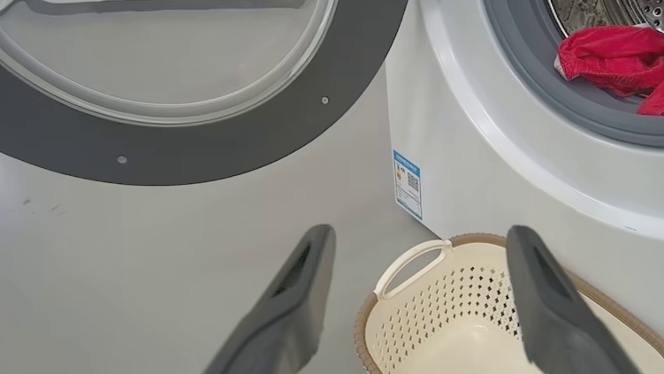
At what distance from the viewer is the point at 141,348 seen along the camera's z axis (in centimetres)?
61.5

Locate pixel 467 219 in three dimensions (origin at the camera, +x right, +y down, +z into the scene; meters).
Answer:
(0.185, 0.045, 0.574)

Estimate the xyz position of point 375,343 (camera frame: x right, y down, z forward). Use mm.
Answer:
(46, 170, 461)

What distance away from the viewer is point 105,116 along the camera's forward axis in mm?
412

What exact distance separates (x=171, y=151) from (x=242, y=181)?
0.446 m

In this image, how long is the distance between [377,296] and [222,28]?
300 millimetres

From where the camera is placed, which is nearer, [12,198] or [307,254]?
[307,254]

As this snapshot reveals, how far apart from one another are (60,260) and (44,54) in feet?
1.652

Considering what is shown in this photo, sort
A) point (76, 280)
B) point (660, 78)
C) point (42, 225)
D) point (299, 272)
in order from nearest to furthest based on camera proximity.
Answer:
point (299, 272), point (660, 78), point (76, 280), point (42, 225)

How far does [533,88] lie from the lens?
40.8cm

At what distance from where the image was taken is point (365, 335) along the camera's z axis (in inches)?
17.05

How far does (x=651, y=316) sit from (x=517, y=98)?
0.838 feet

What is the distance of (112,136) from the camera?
42.2cm

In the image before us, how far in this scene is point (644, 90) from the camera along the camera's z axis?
0.371 meters

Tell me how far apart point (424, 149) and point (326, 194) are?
285 millimetres

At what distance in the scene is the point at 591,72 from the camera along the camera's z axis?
0.374 meters

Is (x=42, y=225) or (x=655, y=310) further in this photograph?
(x=42, y=225)

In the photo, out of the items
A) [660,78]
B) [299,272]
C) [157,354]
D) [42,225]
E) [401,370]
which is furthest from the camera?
[42,225]

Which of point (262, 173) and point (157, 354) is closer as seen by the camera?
point (157, 354)

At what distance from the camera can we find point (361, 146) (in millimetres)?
956

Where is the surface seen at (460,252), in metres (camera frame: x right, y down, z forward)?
(0.154, 0.079, 0.505)

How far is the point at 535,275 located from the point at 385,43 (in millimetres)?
417

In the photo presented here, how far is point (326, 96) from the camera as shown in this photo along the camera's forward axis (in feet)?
1.539
